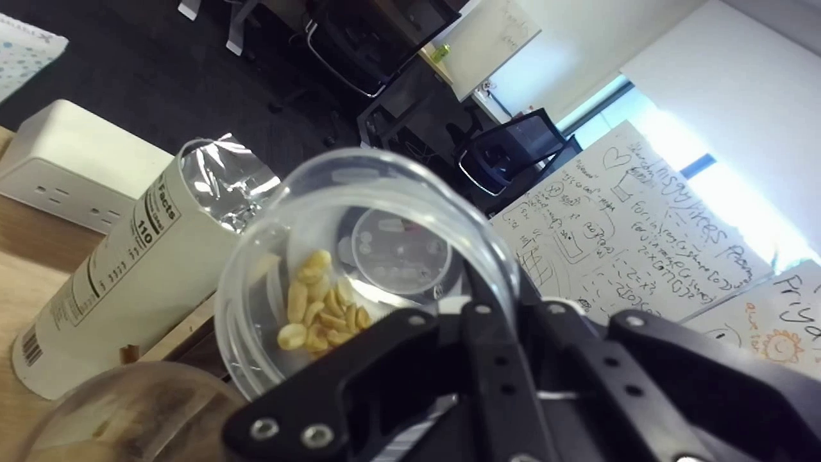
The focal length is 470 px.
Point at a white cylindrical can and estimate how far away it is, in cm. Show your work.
Location: (146, 276)
Opposite edges: (104, 239), (187, 313)
Span in pixels = √((187 − 104)² + (313 − 239)²) = 111 px
Real span ≈ 5.9 cm
Distance from the camera = focal length × real span ÷ span in pixels = 470 × 5.9 ÷ 111 = 25.0 cm
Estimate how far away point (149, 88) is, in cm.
200.3
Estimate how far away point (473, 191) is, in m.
4.03
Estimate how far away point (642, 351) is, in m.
0.11
